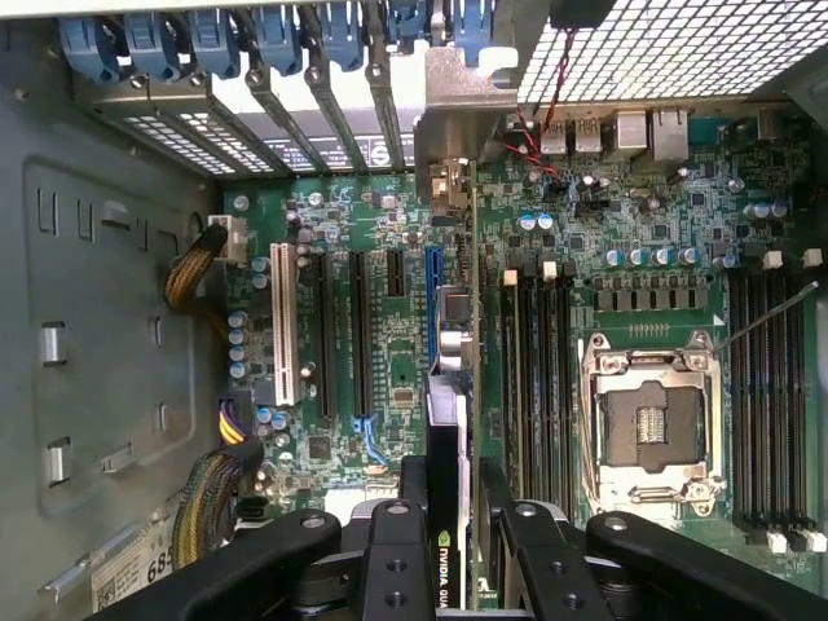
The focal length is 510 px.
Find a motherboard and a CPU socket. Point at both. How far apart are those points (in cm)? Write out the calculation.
Motherboard: at (619, 272), depth ~ 27.6 cm
CPU socket: at (651, 404), depth ~ 27.6 cm
Gap in the image plane ~ 7.4 cm
Depth gap = 27.6 - 27.6 = 0.0 cm
Total distance = sqrt(gap in the image plane**2 + depth gap**2) = sqrt(7.4**2 + 0.0**2) = 7.4 cm
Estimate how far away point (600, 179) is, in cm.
26.4
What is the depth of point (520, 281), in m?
0.271
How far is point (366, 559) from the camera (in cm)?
9.2
